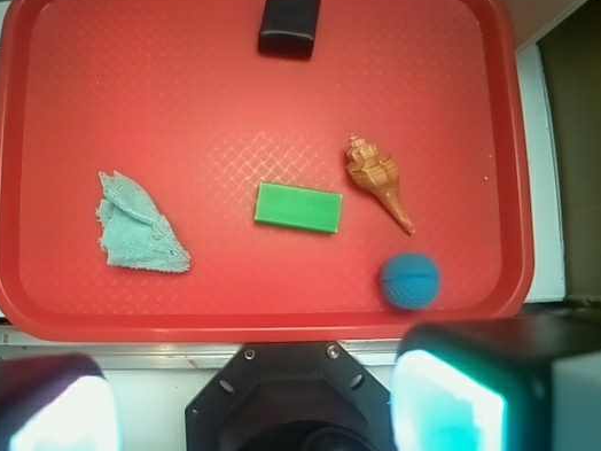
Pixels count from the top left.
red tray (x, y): x=28, y=102
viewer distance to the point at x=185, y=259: 25.6 centimetres
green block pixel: x=298, y=208
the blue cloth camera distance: 25.1 centimetres
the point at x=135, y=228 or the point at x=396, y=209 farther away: the point at x=396, y=209
